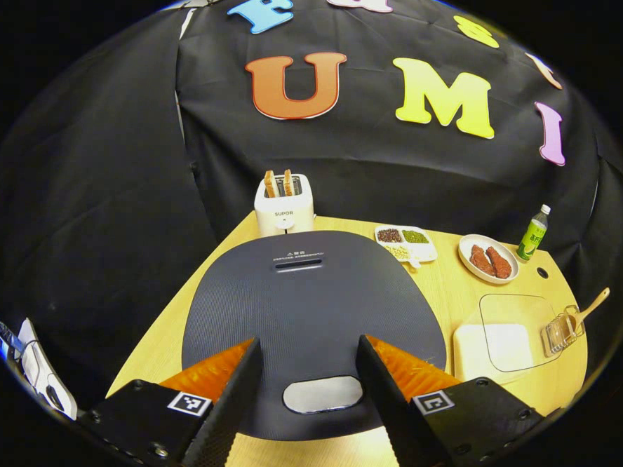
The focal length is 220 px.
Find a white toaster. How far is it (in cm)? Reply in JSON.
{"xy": [283, 202], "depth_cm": 42.9}
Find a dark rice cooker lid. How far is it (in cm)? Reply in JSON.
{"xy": [310, 308], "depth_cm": 16.7}
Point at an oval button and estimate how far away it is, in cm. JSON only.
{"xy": [323, 394], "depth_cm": 10.5}
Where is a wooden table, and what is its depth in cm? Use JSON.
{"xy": [450, 308], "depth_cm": 37.8}
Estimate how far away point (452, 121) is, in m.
0.491
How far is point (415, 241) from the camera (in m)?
0.556
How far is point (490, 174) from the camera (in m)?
0.554
